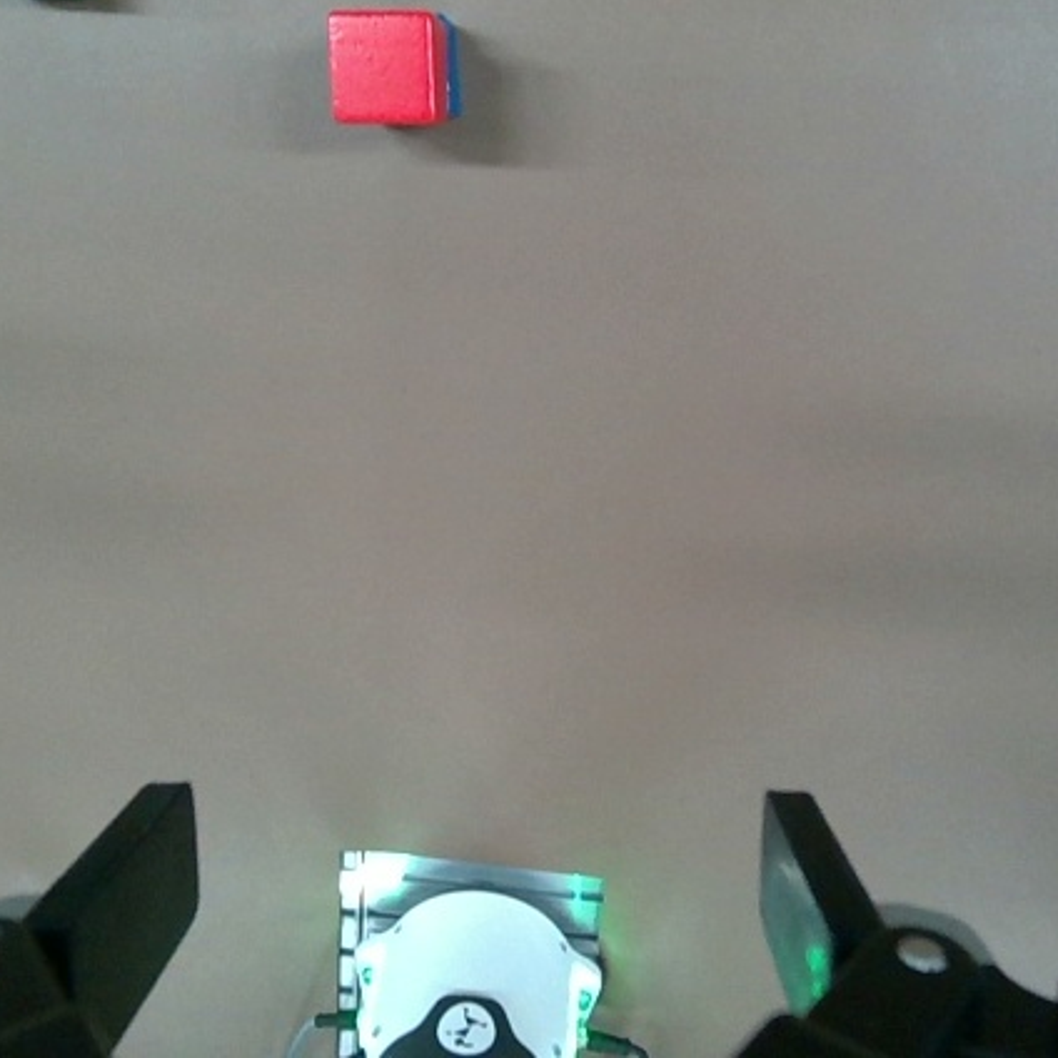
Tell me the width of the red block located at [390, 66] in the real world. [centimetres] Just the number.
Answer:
5.3
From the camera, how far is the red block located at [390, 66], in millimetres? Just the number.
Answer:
451
